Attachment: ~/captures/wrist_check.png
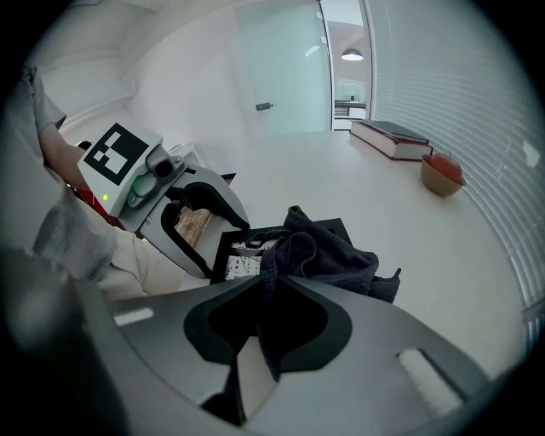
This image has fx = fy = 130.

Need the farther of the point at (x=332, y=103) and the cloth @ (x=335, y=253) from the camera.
The point at (x=332, y=103).
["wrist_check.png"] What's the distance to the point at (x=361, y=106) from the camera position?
1402mm.
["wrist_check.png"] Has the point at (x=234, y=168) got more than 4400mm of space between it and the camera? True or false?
False.
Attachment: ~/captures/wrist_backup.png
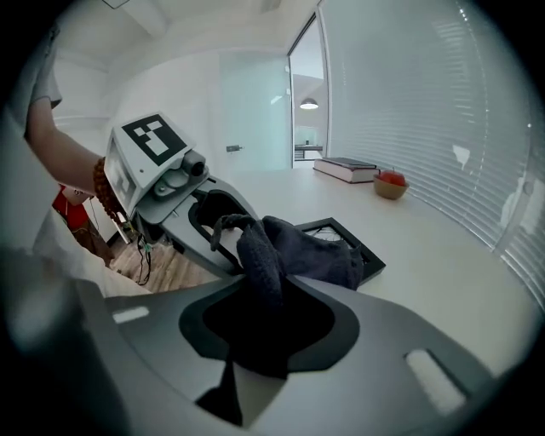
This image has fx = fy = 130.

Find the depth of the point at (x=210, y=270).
120mm.
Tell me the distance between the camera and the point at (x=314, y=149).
2145mm.
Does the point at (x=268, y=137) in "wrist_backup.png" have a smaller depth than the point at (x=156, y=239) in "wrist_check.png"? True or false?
False.
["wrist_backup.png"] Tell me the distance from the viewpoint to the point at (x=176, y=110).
1214mm.
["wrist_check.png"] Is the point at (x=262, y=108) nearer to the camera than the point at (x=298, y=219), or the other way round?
The point at (x=298, y=219).
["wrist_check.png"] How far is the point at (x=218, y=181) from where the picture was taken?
157mm.
